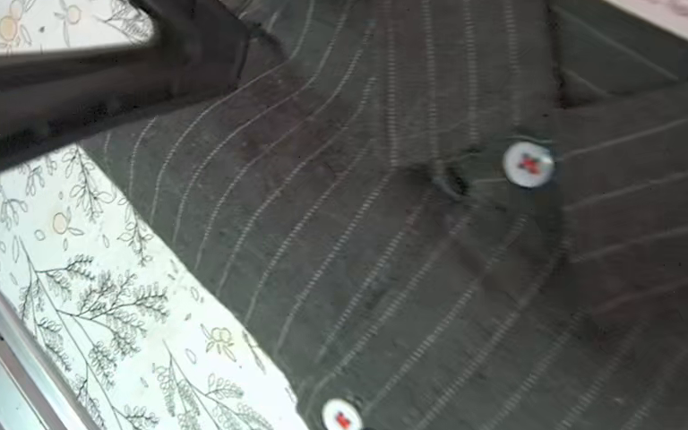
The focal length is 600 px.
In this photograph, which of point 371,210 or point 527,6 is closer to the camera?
point 527,6

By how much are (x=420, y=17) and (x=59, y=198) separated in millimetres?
187

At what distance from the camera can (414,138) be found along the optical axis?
176 mm

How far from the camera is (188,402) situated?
255mm

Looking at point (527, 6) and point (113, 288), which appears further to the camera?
point (113, 288)

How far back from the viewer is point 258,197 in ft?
0.663

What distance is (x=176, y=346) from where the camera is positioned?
255mm

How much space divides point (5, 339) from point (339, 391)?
0.185m

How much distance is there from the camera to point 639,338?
163 mm

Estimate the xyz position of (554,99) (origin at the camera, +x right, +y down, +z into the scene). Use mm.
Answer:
(55, -29, 159)

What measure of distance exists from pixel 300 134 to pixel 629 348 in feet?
0.361

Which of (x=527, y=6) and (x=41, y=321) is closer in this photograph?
(x=527, y=6)

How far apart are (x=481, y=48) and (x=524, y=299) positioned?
0.065 m

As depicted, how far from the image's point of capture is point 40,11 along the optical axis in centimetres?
26.8

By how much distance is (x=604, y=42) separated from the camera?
15.9cm

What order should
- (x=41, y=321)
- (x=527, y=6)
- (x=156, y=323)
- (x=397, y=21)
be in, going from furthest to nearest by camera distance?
(x=41, y=321)
(x=156, y=323)
(x=397, y=21)
(x=527, y=6)

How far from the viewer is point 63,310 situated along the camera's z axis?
0.276m

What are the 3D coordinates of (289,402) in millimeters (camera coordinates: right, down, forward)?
(-21, 64, 237)

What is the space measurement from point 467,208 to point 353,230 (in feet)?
0.113

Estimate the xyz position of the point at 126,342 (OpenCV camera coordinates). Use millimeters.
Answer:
(-94, 50, 264)

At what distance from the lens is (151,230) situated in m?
0.235

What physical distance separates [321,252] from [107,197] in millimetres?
121

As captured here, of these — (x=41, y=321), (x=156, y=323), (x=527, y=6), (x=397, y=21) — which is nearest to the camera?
(x=527, y=6)
